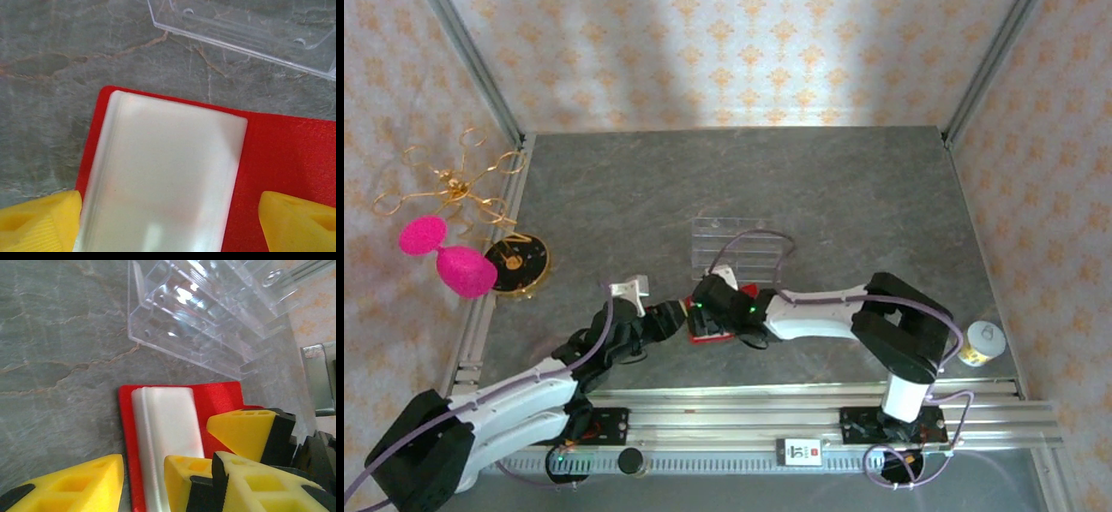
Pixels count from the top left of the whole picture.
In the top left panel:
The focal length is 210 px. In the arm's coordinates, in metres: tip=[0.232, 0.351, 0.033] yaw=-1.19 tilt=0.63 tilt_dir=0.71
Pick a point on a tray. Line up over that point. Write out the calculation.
Tray: pixel (247, 26)
Where the gripper would land: (172, 199)
Offset right in the image ≈ 0.040 m
Offset up in the image ≈ 0.091 m
Image right, in the arm's axes = (cos(yaw), sin(yaw)) = (cos(-1.19), sin(-1.19)) = (0.372, -0.928)
Image up, in the arm's axes = (-sin(yaw), cos(yaw)) = (0.928, 0.372)
Move = offset right × image right + offset up × image up = 0.040 × (0.372, -0.928) + 0.091 × (0.928, 0.372) = (0.099, -0.003) m
Goal = tip + move = (0.232, 0.351) + (0.099, -0.003) = (0.331, 0.348) m
Distance to move = √(0.099² + (-0.003)²) = 0.099 m
Lined up before the move (within 0.02 m)? 0.099 ≥ 0.02, so no
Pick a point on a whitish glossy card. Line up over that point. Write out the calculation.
Whitish glossy card: pixel (168, 173)
Where the gripper would land: (172, 199)
Offset right in the image ≈ -0.002 m
Offset up in the image ≈ 0.013 m
Image right, in the arm's axes = (cos(yaw), sin(yaw)) = (cos(-1.19), sin(-1.19)) = (0.372, -0.928)
Image up, in the arm's axes = (-sin(yaw), cos(yaw)) = (0.928, 0.372)
Move = offset right × image right + offset up × image up = -0.002 × (0.372, -0.928) + 0.013 × (0.928, 0.372) = (0.011, 0.007) m
Goal = tip + move = (0.232, 0.351) + (0.011, 0.007) = (0.243, 0.358) m
Distance to move = √(0.011² + 0.007²) = 0.013 m
Lined up before the move (within 0.02 m)? 0.013 < 0.02, so yes
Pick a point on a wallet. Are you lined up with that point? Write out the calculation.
Wallet: pixel (283, 152)
Where the gripper would land: (172, 199)
Offset right in the image ≈ 0.052 m
Offset up in the image ≈ 0.022 m
Image right, in the arm's axes = (cos(yaw), sin(yaw)) = (cos(-1.19), sin(-1.19)) = (0.372, -0.928)
Image up, in the arm's axes = (-sin(yaw), cos(yaw)) = (0.928, 0.372)
Move = offset right × image right + offset up × image up = 0.052 × (0.372, -0.928) + 0.022 × (0.928, 0.372) = (0.040, -0.040) m
Goal = tip + move = (0.232, 0.351) + (0.040, -0.040) = (0.272, 0.311) m
Distance to move = √(0.040² + (-0.040)²) = 0.057 m
Lined up (within 0.02 m)? 0.057 ≥ 0.02, so no
